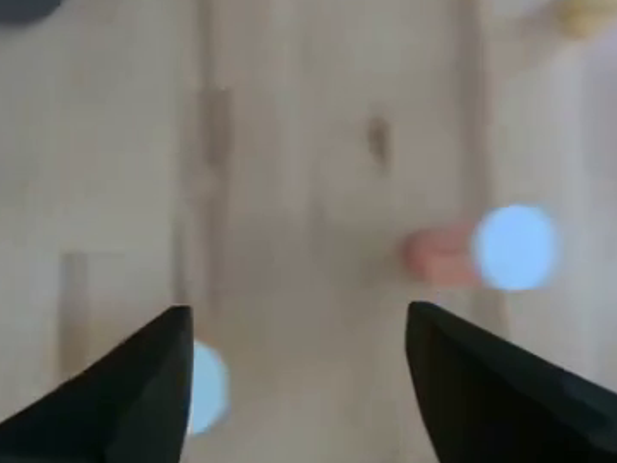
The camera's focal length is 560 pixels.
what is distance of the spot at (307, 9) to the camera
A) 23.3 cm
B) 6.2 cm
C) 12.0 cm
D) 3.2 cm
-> A
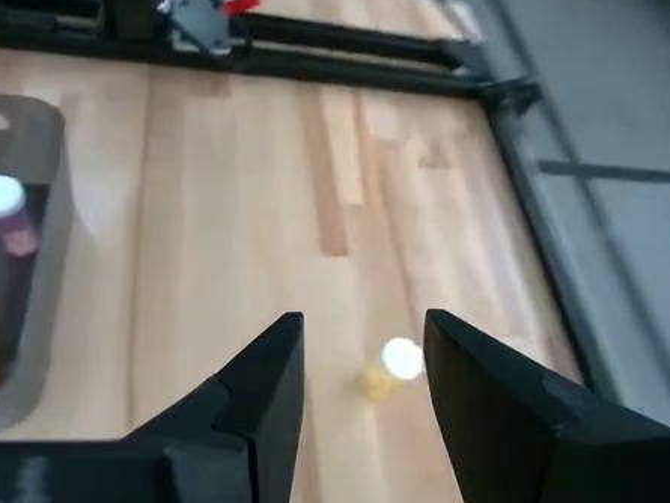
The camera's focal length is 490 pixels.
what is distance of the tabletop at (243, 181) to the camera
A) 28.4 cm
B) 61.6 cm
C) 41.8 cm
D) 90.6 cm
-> C
